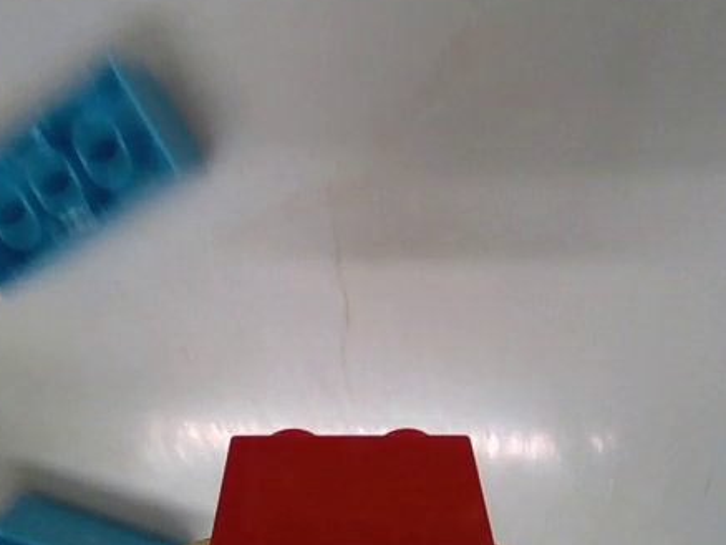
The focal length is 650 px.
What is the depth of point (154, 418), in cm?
20.7
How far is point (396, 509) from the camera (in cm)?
8.3
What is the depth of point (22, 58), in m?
0.18
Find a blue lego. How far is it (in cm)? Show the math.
Position in the image: (116, 139)
Endpoints: (34, 123), (104, 224)
Apparent size = sqrt((104 - 34)^2 + (224 - 123)^2) = 123 px
Actual size ≈ 3.0 cm
Depth = focal length * actual size / apparent size = 650 * 3.0 / 123 = 15.9 cm
